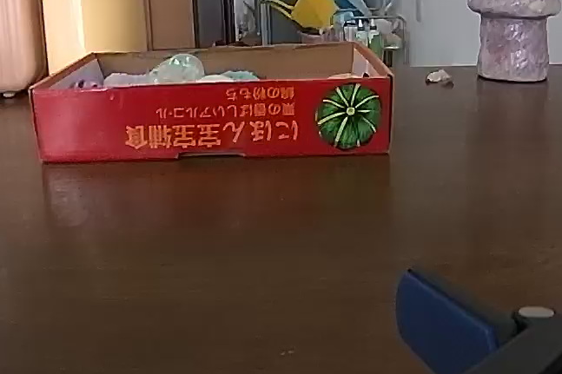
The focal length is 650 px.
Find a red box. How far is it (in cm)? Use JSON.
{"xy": [214, 131], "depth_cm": 57.1}
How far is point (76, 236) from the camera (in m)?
0.43
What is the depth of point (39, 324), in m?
0.32
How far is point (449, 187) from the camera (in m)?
0.47
